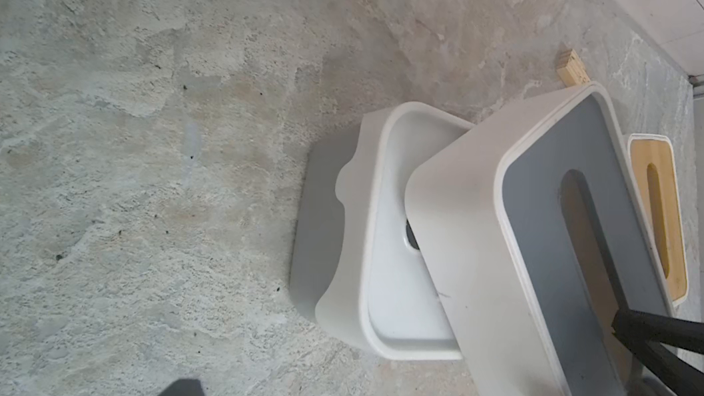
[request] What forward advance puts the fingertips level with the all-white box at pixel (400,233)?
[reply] 12.1 cm
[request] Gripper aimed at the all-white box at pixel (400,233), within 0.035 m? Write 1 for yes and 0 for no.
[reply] 0
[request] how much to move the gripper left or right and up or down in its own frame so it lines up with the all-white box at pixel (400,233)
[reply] 0.9 cm left, then 5.5 cm down
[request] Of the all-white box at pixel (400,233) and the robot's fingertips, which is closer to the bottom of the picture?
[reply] the robot's fingertips
